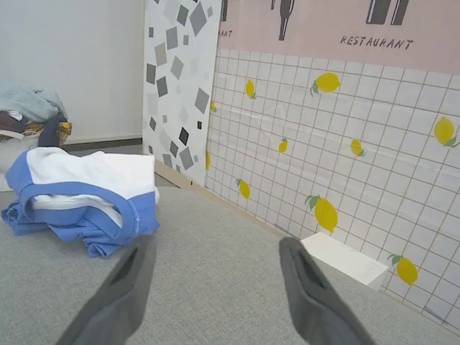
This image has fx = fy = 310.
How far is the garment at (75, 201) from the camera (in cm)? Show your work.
True size: about 16.5 cm
Edges: (18, 197), (155, 209)
Size in pixels = sqrt((155 - 18)^2 + (209 - 197)^2) = 138 px
Depth = focal length * true size / size in pixels = 310 * 16.5 / 138 = 37.1 cm
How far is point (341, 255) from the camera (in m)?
0.867
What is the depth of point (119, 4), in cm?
162.8
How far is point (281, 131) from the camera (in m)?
0.989
